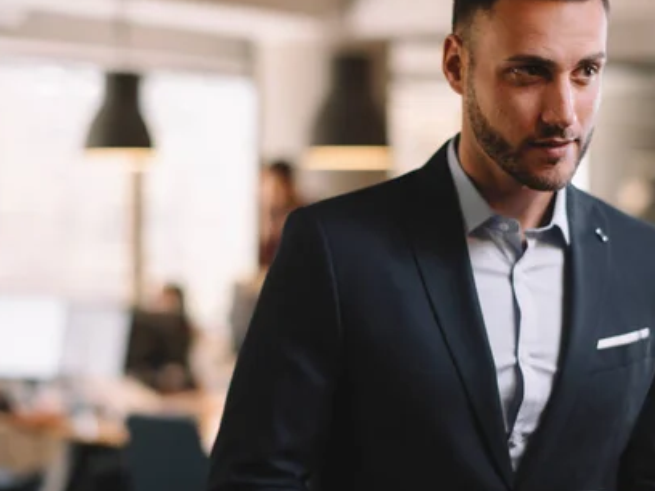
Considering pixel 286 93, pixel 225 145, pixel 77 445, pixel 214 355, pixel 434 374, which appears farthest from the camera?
pixel 225 145

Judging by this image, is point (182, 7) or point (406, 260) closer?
point (406, 260)

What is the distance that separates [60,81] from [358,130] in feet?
15.9

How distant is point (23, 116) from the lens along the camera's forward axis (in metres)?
11.1

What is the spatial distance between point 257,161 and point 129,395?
15.7ft

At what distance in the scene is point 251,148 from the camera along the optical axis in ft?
39.3

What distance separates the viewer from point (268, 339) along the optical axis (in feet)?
5.09

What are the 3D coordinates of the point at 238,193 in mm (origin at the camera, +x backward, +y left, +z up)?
(-11949, 735, 430)

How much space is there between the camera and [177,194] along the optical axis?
1180 centimetres

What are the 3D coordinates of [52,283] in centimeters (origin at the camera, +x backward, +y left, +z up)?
(-1146, 217, -30)

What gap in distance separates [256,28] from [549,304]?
798cm

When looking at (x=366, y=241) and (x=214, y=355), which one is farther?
(x=214, y=355)

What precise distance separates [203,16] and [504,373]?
7502mm

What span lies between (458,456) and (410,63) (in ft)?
25.9

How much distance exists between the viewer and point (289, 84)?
10127 mm

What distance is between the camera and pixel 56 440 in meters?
6.26

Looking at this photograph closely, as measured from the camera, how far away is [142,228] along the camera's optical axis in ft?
37.8

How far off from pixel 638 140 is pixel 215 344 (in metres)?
3.26

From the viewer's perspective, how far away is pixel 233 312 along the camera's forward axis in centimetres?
662

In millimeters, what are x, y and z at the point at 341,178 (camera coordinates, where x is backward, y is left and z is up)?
(-9949, -94, 459)

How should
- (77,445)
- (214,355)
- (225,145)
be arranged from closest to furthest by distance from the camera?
(77,445), (214,355), (225,145)

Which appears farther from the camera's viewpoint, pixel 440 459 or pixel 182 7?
pixel 182 7

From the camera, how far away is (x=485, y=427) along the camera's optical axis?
1.54 m
